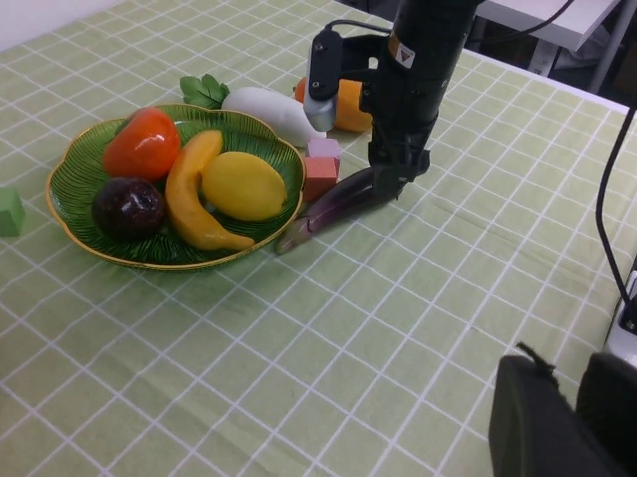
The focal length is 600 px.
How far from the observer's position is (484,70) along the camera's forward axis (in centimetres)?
90.4

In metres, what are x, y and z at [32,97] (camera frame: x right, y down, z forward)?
(-0.348, -0.173, 0.744)

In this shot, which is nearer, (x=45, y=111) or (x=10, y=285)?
(x=10, y=285)

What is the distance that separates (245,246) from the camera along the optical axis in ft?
1.850

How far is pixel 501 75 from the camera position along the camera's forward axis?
0.902 m

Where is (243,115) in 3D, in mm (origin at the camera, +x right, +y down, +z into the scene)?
(-82, -136, 666)

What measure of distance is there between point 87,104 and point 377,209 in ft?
1.249

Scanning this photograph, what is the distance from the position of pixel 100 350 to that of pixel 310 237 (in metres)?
0.220

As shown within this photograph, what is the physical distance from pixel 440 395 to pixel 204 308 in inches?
8.77

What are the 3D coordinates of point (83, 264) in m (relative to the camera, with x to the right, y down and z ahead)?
(-0.219, 0.024, 0.565)

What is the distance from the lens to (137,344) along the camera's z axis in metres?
0.513

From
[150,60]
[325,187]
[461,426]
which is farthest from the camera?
[150,60]

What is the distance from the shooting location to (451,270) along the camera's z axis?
0.604 m

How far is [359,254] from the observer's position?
2.011 feet

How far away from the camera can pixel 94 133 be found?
0.635 meters

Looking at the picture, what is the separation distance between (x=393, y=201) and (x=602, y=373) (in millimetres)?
571

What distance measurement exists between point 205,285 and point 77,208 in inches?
5.75

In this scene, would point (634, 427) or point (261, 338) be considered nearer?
point (634, 427)

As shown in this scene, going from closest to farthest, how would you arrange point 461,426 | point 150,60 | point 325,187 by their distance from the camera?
1. point 461,426
2. point 325,187
3. point 150,60

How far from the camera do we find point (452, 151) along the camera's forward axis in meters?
0.751

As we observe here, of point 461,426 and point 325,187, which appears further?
point 325,187

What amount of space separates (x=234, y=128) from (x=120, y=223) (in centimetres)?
19.4

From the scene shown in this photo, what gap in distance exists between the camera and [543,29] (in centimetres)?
102.8
